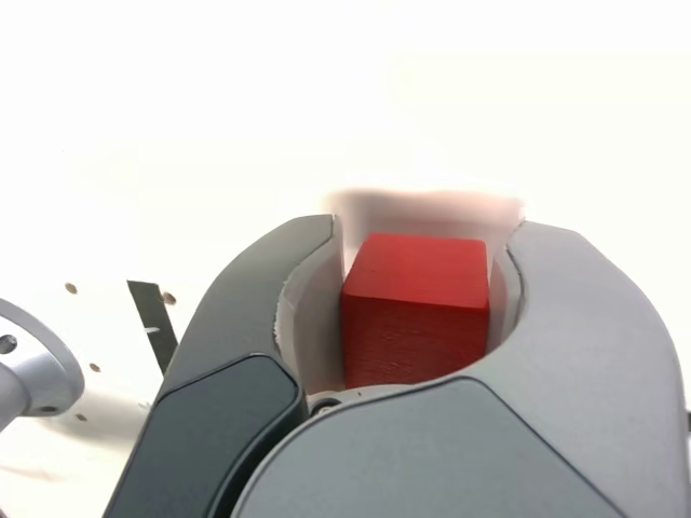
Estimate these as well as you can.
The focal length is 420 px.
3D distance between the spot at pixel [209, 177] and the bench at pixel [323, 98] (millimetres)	63
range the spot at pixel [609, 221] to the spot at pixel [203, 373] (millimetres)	154
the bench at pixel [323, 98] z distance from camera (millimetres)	157
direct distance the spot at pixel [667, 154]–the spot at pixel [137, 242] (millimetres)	228
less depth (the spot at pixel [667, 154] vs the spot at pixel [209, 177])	spot at pixel [667, 154]
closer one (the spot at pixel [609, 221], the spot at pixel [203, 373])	spot at pixel [203, 373]
